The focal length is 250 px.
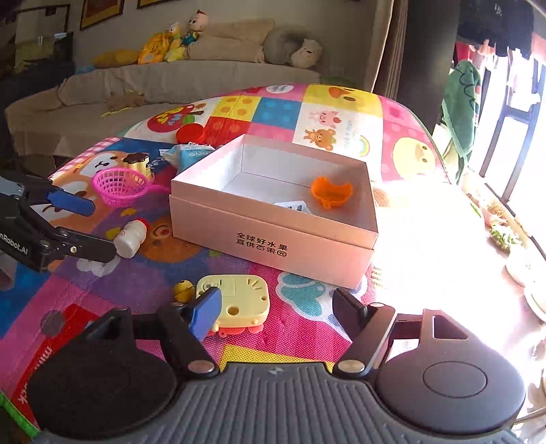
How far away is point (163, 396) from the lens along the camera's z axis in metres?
0.041

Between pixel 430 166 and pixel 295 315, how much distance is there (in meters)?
0.523

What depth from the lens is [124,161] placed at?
32.0 centimetres

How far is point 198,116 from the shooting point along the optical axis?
1.762 feet

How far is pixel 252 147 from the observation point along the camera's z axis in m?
0.392

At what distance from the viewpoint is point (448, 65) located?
2.531 ft

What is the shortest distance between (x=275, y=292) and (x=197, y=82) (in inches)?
55.48

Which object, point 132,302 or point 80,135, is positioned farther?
point 80,135

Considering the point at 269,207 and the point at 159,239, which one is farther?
the point at 159,239

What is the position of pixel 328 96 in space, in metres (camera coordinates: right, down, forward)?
(0.132, -0.343, 0.577)

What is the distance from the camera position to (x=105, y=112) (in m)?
1.131

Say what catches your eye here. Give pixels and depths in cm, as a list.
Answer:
- orange duck-shaped mould (331, 191): 36.5 cm
- open cardboard box (273, 236): 22.7 cm
- little yellow bell (183, 289): 19.4 cm
- pale yellow square toy (239, 301): 18.0 cm
- small white bottle (131, 239): 22.4 cm
- patterned play mat (300, 328): 19.9 cm

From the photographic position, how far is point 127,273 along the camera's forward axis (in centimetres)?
21.4

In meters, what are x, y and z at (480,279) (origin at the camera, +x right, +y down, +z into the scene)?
(0.300, 0.071, 0.278)

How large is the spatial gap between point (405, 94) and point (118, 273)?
1128mm

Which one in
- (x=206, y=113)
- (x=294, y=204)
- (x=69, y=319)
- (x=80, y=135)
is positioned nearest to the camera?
(x=69, y=319)

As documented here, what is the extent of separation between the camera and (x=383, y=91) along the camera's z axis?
0.748 meters

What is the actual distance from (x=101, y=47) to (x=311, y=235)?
2.564 meters
